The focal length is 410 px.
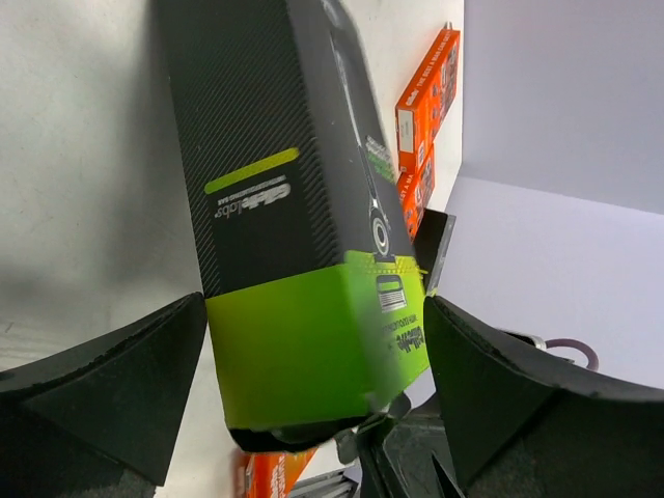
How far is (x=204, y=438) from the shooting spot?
28.9 centimetres

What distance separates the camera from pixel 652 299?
2.578ft

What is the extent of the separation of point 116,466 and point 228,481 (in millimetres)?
291

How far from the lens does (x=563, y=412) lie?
6.0 centimetres

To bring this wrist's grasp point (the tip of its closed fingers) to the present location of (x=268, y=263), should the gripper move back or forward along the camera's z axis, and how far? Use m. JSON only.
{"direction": "back", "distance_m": 0.019}

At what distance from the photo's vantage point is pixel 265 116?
13.9cm

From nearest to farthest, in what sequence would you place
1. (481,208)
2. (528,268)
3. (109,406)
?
(109,406) → (528,268) → (481,208)

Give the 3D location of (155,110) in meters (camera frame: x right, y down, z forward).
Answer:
(-0.079, -0.064, 0.182)

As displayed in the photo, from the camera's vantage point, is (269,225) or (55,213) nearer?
(269,225)

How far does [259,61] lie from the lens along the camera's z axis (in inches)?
5.59

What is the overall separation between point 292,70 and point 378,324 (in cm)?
8.9

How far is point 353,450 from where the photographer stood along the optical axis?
0.515ft

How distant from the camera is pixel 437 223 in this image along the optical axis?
651 mm

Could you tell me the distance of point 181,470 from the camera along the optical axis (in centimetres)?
27.3

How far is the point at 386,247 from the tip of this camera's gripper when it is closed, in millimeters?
35

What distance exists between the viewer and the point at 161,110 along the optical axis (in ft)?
0.607

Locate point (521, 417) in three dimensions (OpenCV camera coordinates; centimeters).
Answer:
(3.5, 3.0, 7.3)

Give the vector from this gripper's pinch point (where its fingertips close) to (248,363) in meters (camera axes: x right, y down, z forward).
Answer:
(-0.021, 0.018, -0.018)

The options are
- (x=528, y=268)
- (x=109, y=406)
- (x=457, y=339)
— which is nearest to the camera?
(x=109, y=406)

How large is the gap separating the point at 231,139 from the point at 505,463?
12.5cm

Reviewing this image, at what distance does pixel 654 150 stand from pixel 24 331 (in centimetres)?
89.4

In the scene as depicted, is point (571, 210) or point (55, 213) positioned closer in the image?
point (55, 213)

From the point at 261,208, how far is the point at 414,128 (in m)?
0.377

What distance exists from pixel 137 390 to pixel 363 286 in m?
0.070

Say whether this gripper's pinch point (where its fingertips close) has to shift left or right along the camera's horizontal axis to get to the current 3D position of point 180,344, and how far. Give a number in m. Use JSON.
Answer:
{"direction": "left", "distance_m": 0.040}

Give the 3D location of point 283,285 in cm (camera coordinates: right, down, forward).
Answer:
(-1.4, 1.0, 12.8)

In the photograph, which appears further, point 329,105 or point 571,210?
point 571,210
